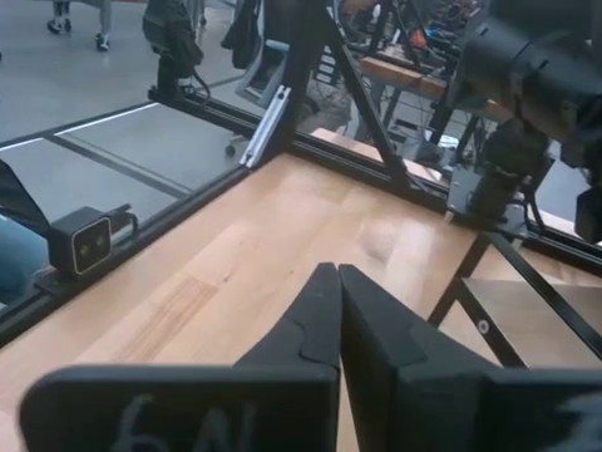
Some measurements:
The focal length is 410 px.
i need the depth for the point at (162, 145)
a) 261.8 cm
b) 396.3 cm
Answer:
a
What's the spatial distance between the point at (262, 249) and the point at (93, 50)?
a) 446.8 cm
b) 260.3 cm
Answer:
a
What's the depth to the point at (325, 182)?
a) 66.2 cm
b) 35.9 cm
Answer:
a
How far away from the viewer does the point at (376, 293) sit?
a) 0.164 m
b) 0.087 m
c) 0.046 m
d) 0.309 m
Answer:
b
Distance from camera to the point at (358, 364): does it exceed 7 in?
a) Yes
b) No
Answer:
b
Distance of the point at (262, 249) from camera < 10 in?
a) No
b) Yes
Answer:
a
